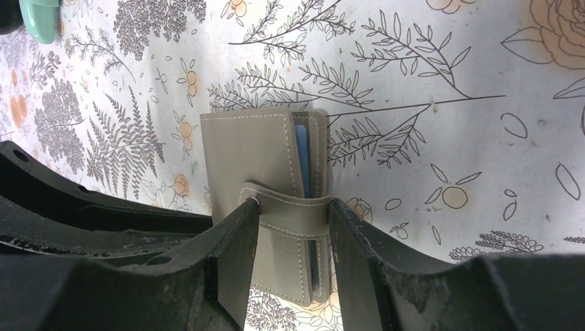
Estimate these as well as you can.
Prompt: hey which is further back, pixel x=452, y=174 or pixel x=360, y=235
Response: Pixel x=452, y=174.

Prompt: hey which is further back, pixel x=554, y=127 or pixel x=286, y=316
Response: Pixel x=286, y=316.

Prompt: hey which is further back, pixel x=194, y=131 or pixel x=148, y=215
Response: Pixel x=194, y=131.

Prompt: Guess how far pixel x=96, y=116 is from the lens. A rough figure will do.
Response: 29 cm.

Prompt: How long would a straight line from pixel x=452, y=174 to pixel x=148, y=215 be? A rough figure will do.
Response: 16 cm.

